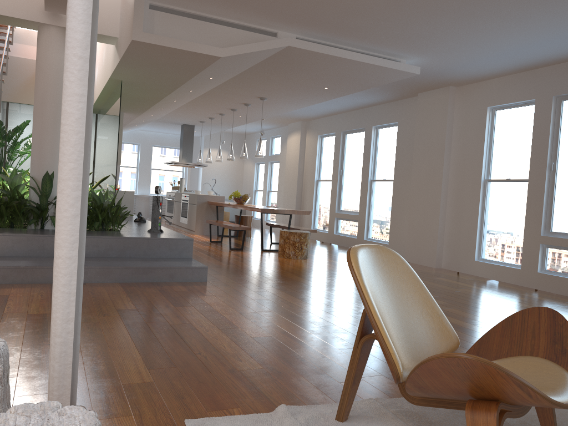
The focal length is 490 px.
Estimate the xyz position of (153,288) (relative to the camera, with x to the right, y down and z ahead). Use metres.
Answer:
(-1.17, 0.68, 4.44)

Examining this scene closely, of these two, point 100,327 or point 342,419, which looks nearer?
point 342,419

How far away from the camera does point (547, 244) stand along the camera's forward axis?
19.2ft

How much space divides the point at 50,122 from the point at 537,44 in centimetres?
529

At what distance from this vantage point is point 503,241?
6510 millimetres

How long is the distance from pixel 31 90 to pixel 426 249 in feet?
24.7

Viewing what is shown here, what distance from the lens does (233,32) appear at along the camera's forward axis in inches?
202

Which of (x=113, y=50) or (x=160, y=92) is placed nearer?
(x=113, y=50)

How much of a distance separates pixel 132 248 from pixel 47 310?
1.79m

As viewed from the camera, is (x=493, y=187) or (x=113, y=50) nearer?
(x=113, y=50)

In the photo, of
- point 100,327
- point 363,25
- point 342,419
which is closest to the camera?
point 342,419

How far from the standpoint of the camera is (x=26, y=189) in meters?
5.92

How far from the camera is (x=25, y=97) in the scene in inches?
354

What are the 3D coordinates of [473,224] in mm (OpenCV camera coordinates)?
(2653, 167, 6888)

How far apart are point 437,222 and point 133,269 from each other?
182 inches

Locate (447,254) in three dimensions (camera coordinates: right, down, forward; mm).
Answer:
(2426, 614, 7306)

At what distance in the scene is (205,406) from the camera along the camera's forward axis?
2.07 meters

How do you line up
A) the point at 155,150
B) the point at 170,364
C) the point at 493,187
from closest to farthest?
the point at 170,364, the point at 493,187, the point at 155,150

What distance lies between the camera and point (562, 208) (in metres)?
5.80

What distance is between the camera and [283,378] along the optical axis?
246cm

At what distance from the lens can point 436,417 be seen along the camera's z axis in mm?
2108

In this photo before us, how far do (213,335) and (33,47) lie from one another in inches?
327

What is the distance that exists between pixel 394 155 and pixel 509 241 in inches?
113
